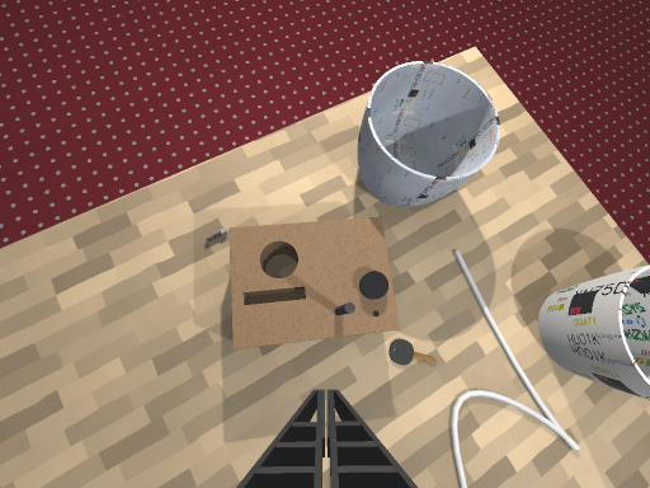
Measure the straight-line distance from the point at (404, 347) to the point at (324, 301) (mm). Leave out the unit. 123
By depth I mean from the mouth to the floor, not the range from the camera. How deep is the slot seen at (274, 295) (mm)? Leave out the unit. 20
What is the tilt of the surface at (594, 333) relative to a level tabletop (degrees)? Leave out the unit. 85
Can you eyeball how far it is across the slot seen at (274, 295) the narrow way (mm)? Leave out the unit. 12
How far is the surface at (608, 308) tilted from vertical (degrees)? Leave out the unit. 3
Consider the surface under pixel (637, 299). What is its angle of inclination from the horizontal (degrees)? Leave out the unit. 82
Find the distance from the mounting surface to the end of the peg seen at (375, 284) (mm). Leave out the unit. 11
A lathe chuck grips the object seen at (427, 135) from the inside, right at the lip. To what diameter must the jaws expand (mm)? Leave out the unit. 132
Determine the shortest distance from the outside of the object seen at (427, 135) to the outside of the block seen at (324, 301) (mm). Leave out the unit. 33
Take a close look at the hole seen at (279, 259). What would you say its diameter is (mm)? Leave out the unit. 38
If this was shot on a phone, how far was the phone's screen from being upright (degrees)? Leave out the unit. 74
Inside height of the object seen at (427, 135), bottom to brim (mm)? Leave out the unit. 103
